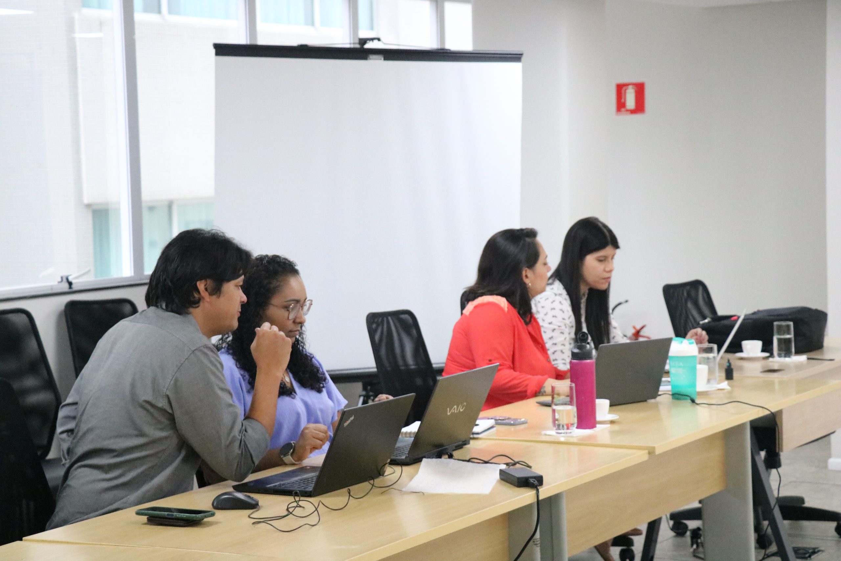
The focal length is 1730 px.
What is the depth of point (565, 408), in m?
4.713
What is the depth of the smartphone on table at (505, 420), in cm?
506.9
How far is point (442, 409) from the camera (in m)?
4.231
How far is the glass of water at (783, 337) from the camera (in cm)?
699.3
